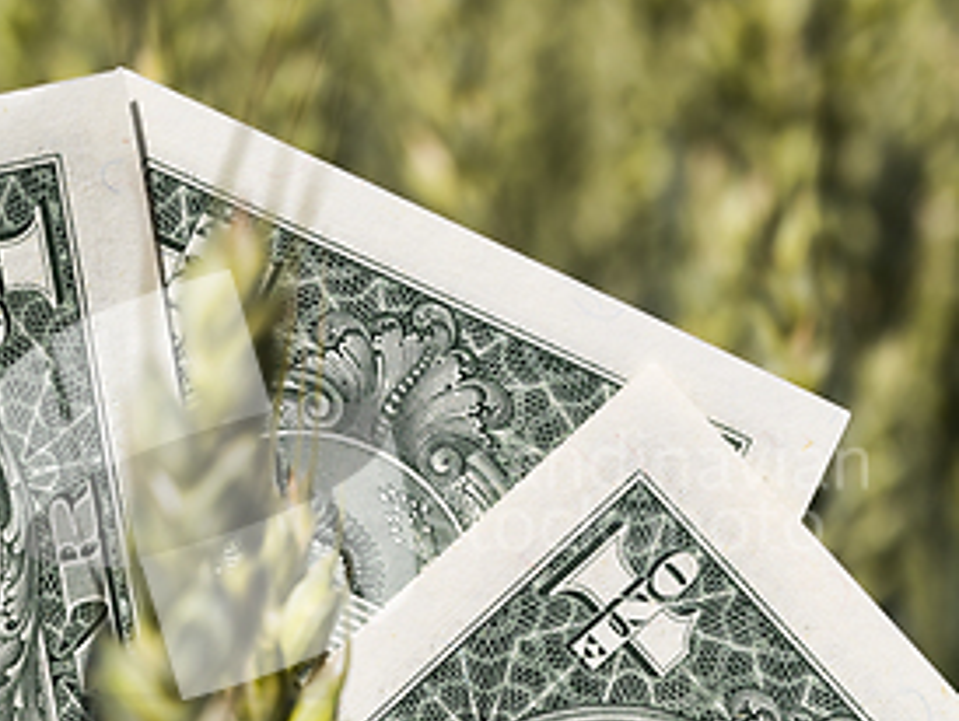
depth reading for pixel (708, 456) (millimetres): 198
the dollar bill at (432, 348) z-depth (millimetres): 208
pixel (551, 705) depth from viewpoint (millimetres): 200
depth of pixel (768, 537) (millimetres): 198
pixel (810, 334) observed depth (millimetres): 215
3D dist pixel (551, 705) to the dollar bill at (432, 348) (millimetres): 33
